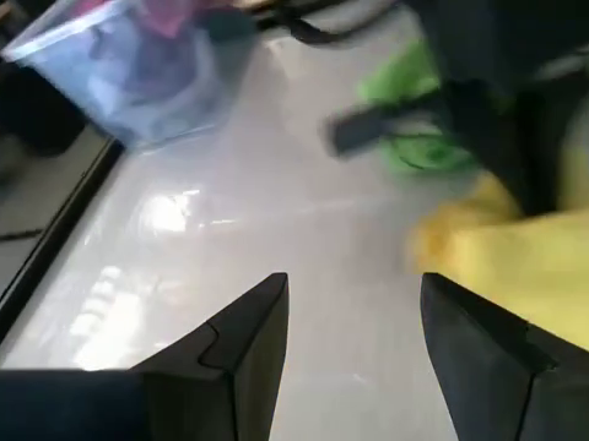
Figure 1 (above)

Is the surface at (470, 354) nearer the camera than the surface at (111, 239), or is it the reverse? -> The surface at (470, 354).
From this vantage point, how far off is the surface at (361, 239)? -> About 27.0 cm.
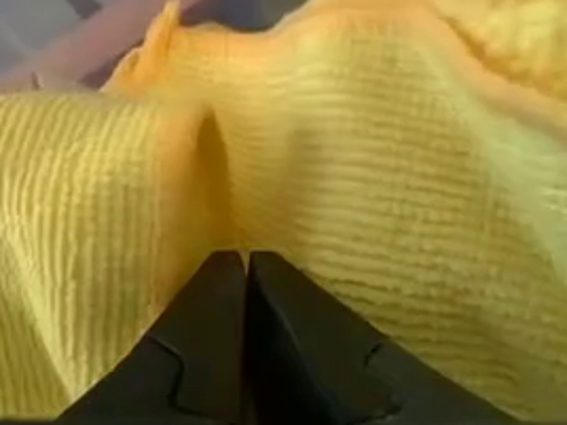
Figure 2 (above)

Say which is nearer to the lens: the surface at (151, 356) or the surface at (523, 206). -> The surface at (151, 356).
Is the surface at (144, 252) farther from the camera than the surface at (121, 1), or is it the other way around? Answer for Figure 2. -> The surface at (121, 1).
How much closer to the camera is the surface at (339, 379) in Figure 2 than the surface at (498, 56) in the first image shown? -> 6.6 cm.
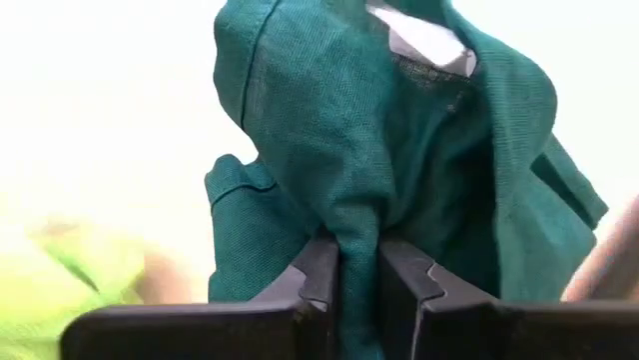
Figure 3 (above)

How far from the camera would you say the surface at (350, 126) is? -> About 8.9 cm.
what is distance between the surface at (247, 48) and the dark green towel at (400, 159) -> About 5.4 cm.
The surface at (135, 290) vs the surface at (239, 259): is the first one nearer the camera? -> Nope.
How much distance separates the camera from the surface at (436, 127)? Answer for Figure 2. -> About 11.8 cm.
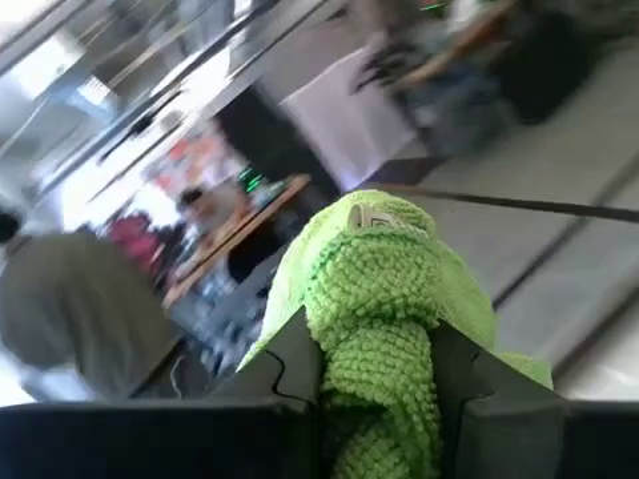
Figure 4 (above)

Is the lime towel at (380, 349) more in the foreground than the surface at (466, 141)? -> Yep.
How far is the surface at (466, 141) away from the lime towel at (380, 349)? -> About 393.4 cm.
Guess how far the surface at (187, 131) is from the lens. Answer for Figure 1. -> About 46.1 cm.
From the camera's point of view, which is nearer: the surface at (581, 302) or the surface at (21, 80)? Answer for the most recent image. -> The surface at (581, 302).
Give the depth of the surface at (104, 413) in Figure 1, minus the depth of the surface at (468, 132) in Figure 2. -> -8.2 cm.
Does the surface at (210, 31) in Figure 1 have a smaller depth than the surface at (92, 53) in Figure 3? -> Nope.
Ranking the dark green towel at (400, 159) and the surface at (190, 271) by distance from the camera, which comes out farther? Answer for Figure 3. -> The surface at (190, 271).
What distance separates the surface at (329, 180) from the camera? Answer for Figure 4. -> About 386.3 cm.
